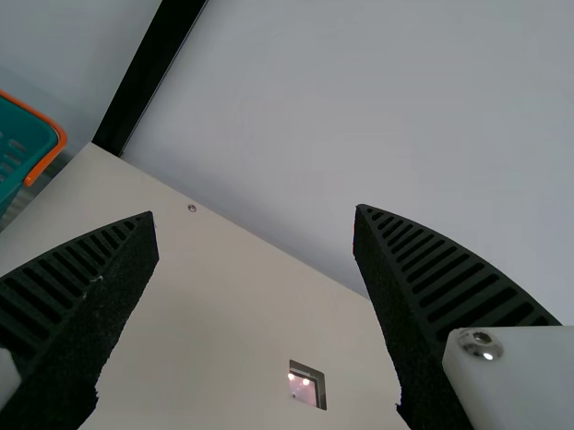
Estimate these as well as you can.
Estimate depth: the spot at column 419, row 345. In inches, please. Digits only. 3.1
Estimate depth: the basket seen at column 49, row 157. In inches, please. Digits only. 14.0
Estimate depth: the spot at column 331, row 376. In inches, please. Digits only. 20.0
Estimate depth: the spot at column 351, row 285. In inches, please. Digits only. 29.1
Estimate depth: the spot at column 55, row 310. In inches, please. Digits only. 3.1
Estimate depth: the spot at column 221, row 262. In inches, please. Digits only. 20.2
